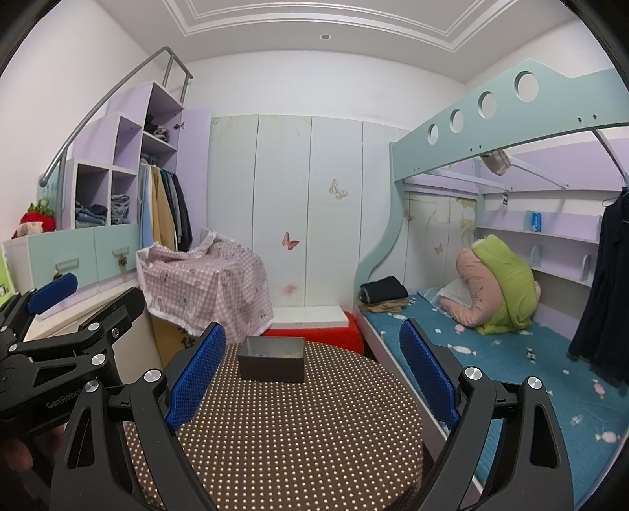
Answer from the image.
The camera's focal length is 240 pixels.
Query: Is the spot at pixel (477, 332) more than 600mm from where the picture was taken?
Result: Yes.
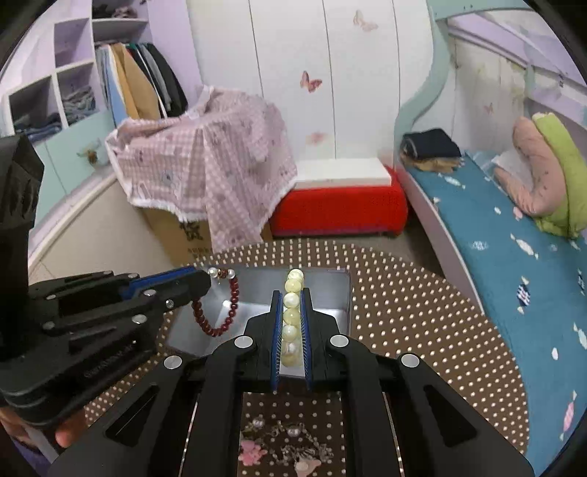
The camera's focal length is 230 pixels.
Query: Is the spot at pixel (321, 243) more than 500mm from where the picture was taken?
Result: No.
